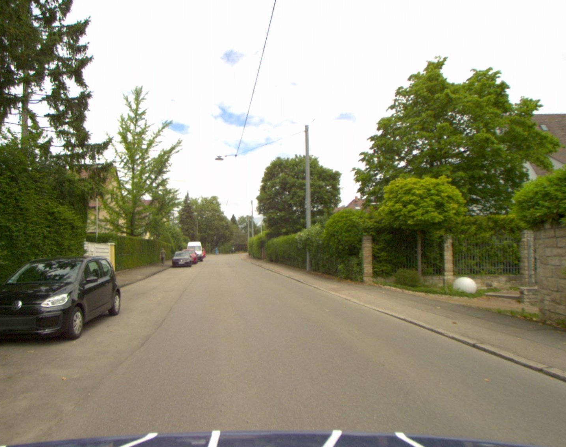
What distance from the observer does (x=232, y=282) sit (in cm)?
1712

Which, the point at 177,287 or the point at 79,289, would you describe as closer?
the point at 79,289

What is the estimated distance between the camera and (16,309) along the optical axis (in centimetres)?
490

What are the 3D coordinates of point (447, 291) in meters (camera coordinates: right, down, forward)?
(5.85, 2.55, 14.47)

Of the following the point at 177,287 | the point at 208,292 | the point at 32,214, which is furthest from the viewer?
the point at 177,287

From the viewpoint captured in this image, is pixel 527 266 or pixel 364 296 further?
pixel 527 266

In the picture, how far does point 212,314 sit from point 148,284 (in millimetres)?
9676

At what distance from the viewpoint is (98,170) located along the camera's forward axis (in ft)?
49.4

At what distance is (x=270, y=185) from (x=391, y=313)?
3074 cm

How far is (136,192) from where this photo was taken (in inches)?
1038

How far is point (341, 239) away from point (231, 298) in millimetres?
6241

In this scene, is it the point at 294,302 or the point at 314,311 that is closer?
the point at 314,311

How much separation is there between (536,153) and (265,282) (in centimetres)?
1340

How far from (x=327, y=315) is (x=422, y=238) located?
8.60 m

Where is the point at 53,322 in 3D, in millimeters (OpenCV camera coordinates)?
(-3762, 1611, 5161)

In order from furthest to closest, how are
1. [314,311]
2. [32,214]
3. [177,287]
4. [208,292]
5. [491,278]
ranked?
[491,278]
[177,287]
[208,292]
[32,214]
[314,311]

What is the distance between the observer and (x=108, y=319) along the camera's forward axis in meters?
7.71

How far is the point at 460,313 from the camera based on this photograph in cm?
898

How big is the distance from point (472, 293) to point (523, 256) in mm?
3273

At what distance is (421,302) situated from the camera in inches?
418

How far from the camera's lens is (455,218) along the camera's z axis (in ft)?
46.6

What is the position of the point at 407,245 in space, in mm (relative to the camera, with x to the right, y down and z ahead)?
(5012, 1007, 16344)

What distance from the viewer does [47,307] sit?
5262mm
